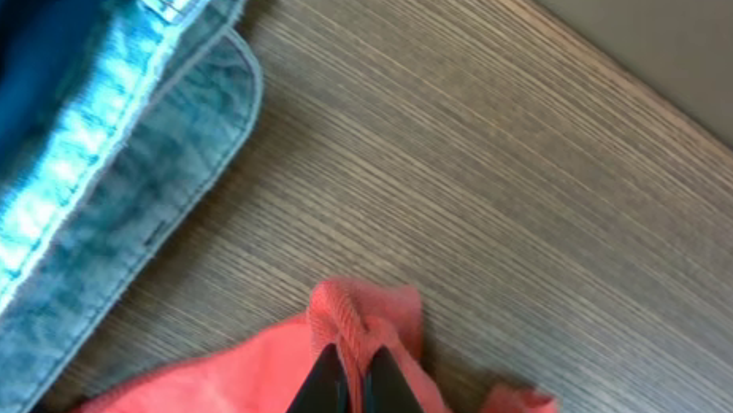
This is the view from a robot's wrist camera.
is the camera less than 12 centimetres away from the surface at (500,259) No.
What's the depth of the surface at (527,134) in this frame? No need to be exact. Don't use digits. Twenty-five centimetres.
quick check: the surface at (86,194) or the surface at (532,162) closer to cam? The surface at (86,194).
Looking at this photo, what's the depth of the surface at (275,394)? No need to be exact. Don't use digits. Twenty-one centimetres.
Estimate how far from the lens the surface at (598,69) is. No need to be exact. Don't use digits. Twenty-six centimetres.
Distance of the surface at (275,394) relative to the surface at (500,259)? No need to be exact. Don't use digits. Eleven centimetres.
